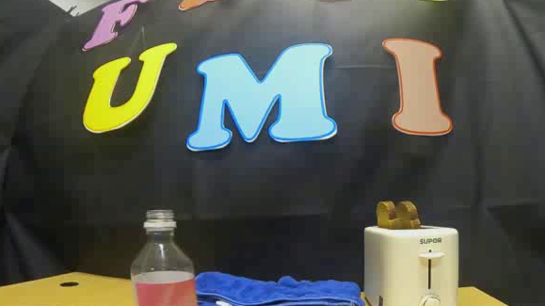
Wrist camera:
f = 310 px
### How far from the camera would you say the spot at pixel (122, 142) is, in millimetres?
756

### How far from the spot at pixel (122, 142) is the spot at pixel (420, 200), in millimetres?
771

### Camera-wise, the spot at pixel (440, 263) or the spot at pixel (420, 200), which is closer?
spot at pixel (440, 263)

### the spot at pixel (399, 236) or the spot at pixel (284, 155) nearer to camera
spot at pixel (399, 236)

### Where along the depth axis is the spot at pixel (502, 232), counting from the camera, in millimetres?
511

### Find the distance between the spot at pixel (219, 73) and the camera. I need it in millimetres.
770

